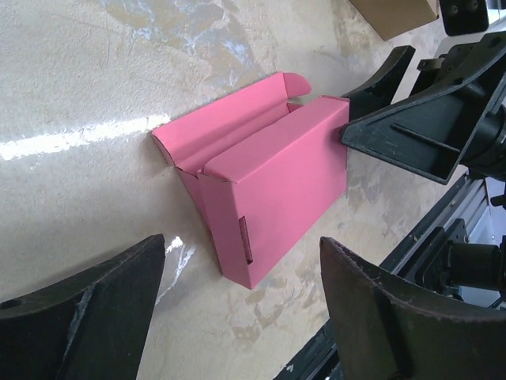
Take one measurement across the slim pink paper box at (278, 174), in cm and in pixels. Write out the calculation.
Actual span ≈ 11.0 cm
Edges: (237, 93), (307, 230)
Span in the image = sqrt((307 - 237)^2 + (230 - 93)^2) = 154 px
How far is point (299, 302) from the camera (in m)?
0.255
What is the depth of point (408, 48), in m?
0.267
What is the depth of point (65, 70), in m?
0.150
